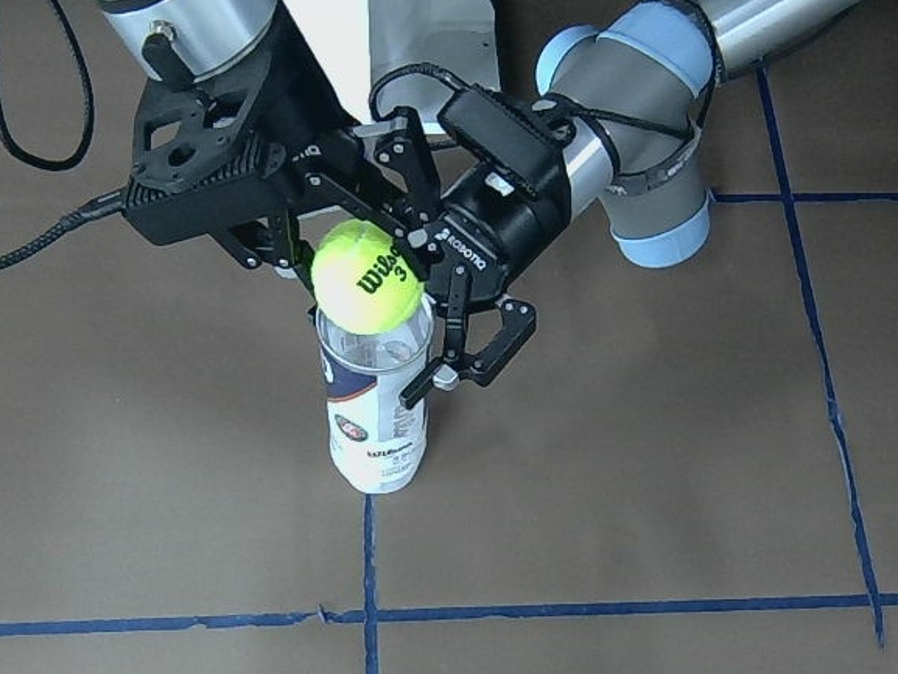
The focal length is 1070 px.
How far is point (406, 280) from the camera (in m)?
0.630
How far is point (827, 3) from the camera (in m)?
0.854
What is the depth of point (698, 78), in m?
0.738
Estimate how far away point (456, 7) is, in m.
1.053
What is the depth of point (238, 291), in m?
0.952
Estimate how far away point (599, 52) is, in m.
0.731
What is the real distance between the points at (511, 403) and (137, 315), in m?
0.333
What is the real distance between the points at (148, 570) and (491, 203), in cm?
38.9
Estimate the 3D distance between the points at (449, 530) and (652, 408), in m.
0.210
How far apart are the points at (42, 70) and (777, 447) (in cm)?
77.9
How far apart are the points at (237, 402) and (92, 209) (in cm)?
40.7
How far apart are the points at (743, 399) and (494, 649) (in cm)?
31.5
